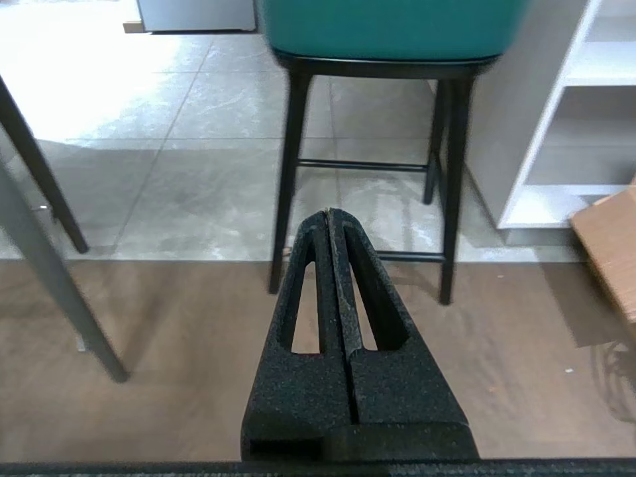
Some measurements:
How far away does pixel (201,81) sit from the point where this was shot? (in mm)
Estimated at 1813 mm.
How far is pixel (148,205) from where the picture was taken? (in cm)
Maybe 120.4 cm.
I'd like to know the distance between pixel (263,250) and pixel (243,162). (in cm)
approx 40.6 cm
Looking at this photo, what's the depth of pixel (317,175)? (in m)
It's roughly 1.321 m from the lens.
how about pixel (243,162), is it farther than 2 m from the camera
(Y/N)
N.
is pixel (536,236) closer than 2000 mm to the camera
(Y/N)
Y.
